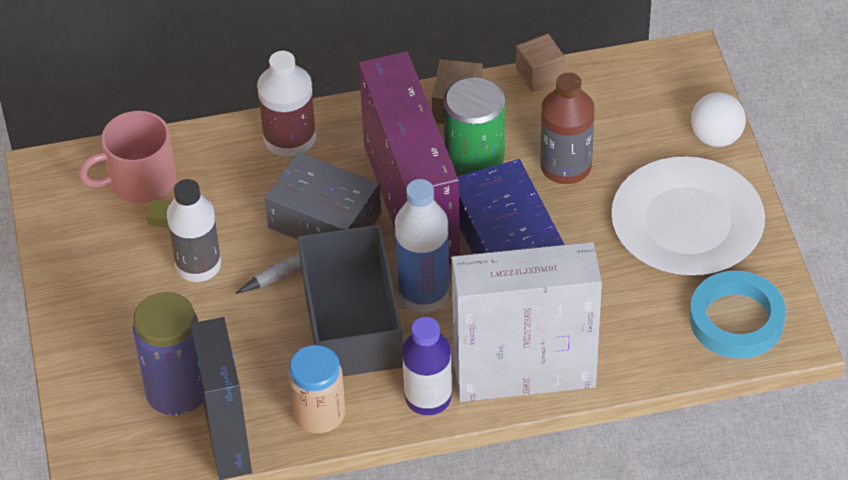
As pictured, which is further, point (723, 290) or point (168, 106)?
point (168, 106)

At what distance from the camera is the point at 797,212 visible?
3868 mm

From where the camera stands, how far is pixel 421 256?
2782mm

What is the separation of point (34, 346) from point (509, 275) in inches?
23.24

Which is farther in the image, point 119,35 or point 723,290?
point 119,35

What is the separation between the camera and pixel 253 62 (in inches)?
134.92

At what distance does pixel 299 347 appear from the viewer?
283.8cm

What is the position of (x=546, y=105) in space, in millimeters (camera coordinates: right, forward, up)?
(146, 2911, 161)

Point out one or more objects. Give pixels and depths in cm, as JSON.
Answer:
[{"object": "bottle", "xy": [567, 131], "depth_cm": 290.6}]

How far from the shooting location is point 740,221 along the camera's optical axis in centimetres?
292.8

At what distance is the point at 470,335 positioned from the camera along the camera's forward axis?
105.75 inches

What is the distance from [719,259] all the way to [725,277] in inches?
1.52

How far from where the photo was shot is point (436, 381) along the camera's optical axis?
2.725m

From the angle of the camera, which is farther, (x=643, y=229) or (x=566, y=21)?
(x=566, y=21)

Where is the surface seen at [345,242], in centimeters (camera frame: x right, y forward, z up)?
(-9.2, 287.0, -0.3)

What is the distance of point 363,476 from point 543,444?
27.1 cm

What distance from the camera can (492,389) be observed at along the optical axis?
9.093 feet

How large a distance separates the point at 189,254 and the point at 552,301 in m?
0.466
